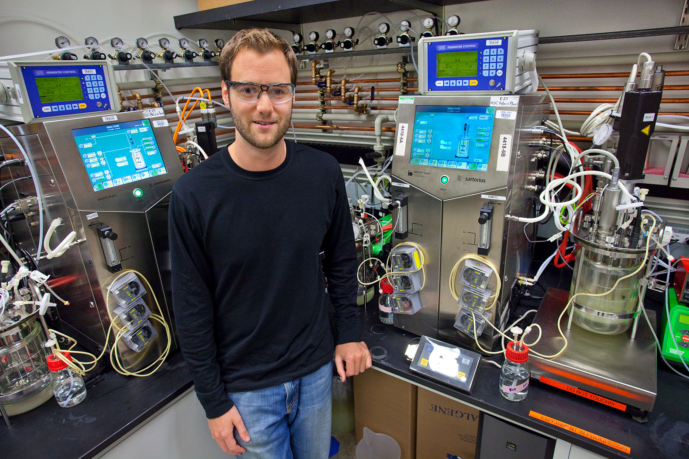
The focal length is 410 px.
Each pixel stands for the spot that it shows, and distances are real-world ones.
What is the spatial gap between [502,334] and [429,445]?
686 mm

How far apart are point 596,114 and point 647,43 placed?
1.43 feet

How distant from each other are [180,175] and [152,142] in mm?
143

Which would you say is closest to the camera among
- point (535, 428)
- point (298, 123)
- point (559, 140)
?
point (535, 428)

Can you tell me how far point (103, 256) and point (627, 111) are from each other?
1.65 metres

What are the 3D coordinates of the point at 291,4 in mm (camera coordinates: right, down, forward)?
(-245, -1048, 1887)

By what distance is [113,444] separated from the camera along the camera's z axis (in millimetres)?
1217

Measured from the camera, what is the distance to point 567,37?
5.29 feet

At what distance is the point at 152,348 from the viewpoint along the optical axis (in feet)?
4.78

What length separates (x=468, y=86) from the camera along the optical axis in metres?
1.25

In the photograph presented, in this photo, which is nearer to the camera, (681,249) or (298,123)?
(681,249)

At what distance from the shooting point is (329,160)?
1.26m

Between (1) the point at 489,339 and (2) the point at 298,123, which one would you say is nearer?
(1) the point at 489,339

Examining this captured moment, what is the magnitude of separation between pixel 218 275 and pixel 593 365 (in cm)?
112

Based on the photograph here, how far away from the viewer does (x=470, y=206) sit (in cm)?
125

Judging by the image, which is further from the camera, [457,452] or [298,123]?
[298,123]

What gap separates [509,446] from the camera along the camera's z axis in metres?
1.32

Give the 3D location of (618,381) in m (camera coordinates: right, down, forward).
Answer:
(0.77, 0.43, 1.13)

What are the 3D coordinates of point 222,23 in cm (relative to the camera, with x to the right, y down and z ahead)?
(-72, -122, 239)

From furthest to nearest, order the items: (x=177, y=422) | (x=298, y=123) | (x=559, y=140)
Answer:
(x=298, y=123), (x=559, y=140), (x=177, y=422)

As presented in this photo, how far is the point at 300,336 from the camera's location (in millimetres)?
1202

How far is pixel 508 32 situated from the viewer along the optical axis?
3.78ft

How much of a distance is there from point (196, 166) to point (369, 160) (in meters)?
1.51
